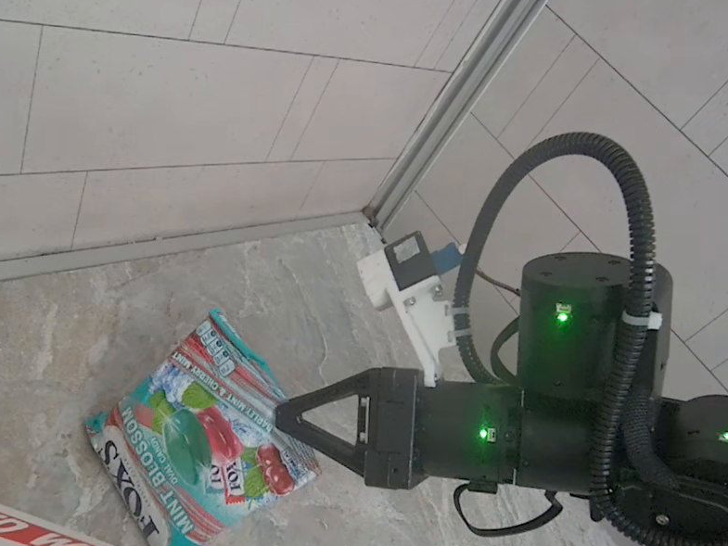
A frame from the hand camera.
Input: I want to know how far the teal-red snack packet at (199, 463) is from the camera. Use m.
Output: 0.465
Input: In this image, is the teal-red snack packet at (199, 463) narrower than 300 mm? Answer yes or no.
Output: yes
